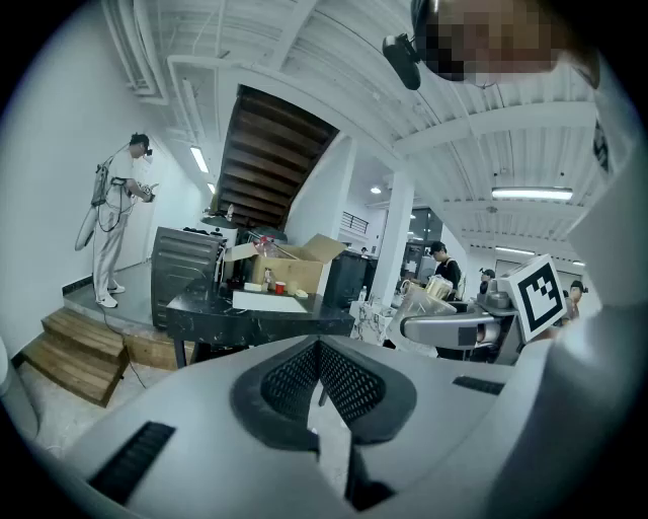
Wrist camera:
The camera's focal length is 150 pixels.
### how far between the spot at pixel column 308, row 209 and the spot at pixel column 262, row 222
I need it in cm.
Roughly 123.9 centimeters

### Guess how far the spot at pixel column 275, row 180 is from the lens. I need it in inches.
Roughly 90.5 inches

